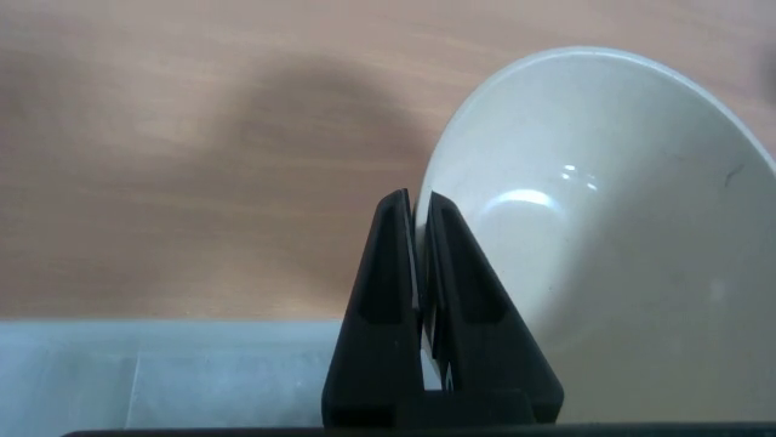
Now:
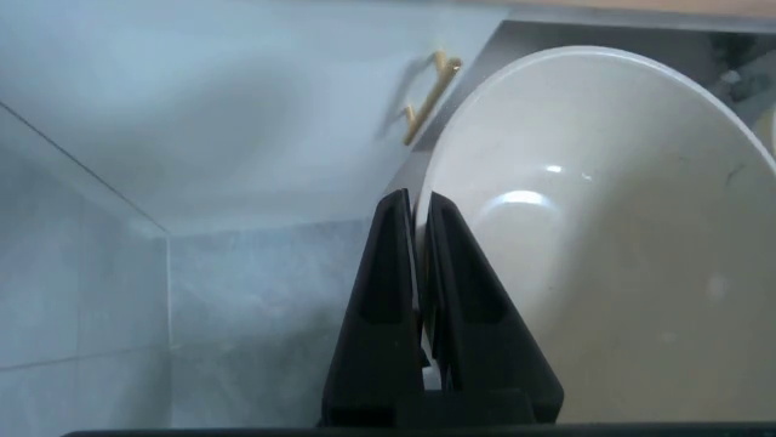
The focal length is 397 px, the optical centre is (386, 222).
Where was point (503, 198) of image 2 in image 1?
moved
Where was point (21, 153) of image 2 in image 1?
out of view
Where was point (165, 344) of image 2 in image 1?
out of view
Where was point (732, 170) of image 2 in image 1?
moved
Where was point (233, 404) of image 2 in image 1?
out of view
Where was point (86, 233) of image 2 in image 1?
[40, 392]
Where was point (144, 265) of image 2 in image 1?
[104, 396]
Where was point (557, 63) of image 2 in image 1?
moved
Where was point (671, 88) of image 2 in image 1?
moved
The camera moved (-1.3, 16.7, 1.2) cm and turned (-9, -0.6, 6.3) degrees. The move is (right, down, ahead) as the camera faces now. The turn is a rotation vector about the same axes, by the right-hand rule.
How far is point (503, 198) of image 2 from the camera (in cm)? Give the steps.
In image 1: it moved, so can't triangulate
Estimated depth ≈ 16.6 cm
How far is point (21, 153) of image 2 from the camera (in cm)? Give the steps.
In image 1: out of view, so can't triangulate
Estimated depth ≈ 34.7 cm
